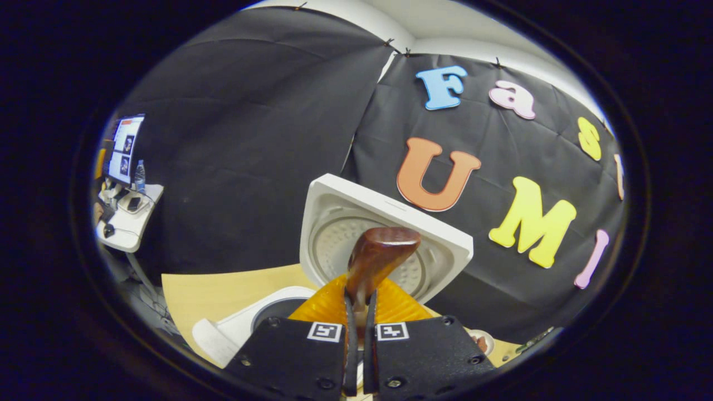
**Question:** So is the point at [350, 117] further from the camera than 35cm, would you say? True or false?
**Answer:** true

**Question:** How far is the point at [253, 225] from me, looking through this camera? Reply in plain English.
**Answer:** Somewhere near 91.3cm.

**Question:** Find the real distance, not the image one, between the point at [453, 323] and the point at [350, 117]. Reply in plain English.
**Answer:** They're about 84.4cm apart.

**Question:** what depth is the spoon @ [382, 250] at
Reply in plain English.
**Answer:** Around 8.3cm.

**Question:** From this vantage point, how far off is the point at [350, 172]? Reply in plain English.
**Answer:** Approximately 81.1cm.

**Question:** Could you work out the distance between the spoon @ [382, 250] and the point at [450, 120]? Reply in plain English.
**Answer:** Roughly 75.9cm in a straight line.

